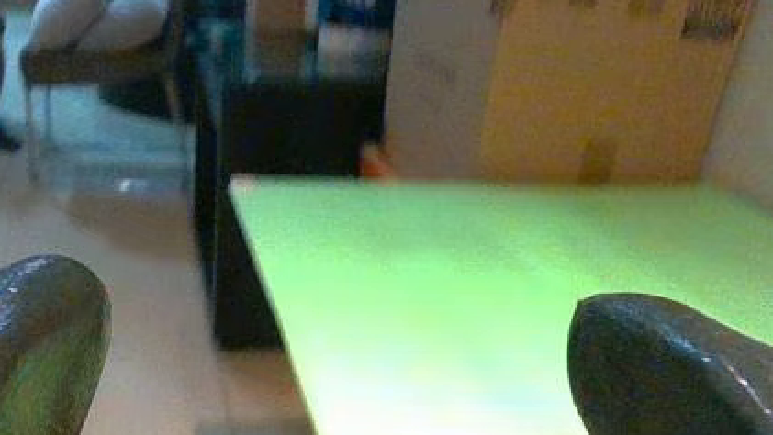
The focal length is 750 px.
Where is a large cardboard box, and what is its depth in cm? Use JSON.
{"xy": [542, 66], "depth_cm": 84.5}
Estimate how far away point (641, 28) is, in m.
0.849
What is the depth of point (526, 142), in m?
0.880
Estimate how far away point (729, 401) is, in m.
0.072
